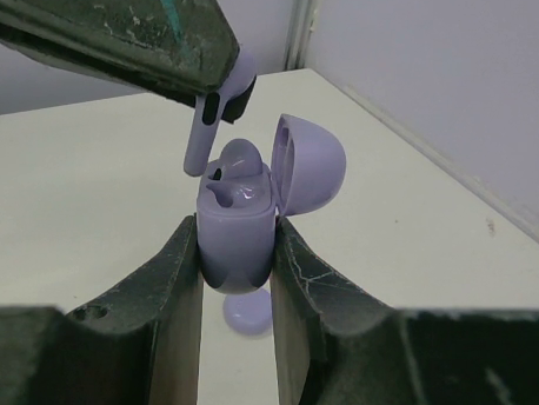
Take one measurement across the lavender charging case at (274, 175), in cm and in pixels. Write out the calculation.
Actual size: about 4.7 cm
Edges: (201, 266), (316, 124)
Apparent size = sqrt((316 - 201)^2 + (266 - 124)^2) = 183 px
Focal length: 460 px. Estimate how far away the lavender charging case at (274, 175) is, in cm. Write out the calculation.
Depth = focal length * actual size / apparent size = 460 * 4.7 / 183 = 11.8 cm
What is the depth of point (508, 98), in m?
0.565
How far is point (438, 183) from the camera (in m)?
0.641
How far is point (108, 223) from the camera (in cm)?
50.7
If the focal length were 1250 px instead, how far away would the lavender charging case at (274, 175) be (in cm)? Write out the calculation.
Depth = focal length * actual size / apparent size = 1250 * 4.7 / 183 = 32.1 cm
